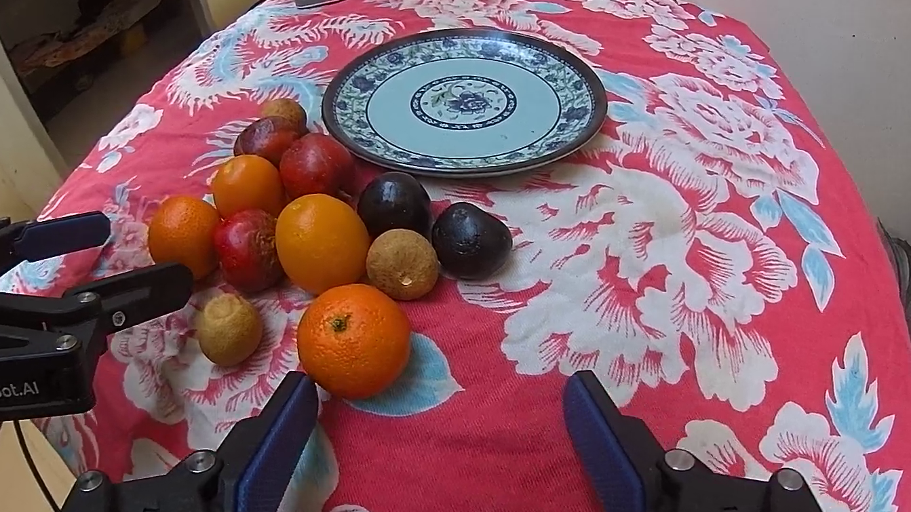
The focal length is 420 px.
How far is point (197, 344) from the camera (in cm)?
13.8
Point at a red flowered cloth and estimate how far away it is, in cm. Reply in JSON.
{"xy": [703, 260], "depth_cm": 14.8}
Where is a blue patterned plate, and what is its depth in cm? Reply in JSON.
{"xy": [443, 100], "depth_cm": 21.4}
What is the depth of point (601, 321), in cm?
13.7
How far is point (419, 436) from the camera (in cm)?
11.8
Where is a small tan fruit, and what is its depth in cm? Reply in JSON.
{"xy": [401, 262], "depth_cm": 13.3}
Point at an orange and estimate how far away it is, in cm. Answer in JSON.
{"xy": [353, 333], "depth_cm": 11.4}
